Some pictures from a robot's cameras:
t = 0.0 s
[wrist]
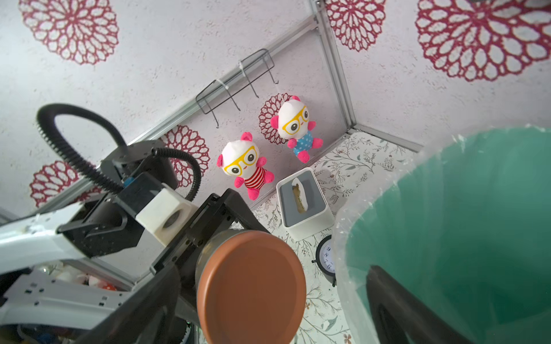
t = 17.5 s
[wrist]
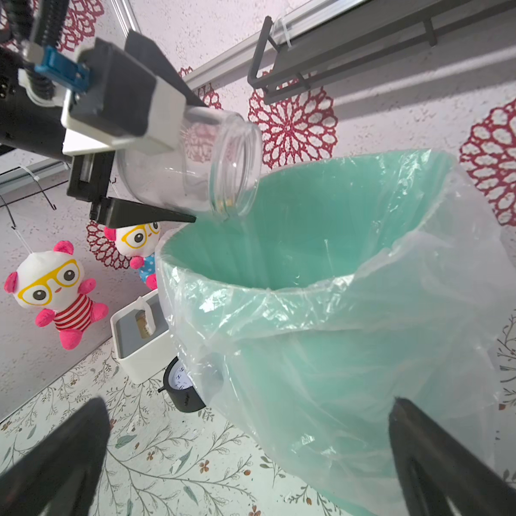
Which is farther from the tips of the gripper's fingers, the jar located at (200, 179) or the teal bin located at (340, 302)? jar
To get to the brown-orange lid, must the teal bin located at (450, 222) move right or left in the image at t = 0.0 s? left
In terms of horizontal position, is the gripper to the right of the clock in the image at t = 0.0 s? no
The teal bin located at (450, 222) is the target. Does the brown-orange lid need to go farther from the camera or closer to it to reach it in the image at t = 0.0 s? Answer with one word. farther
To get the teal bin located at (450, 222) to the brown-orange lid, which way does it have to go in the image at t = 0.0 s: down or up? down
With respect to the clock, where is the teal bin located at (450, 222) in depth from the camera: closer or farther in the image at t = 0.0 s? closer
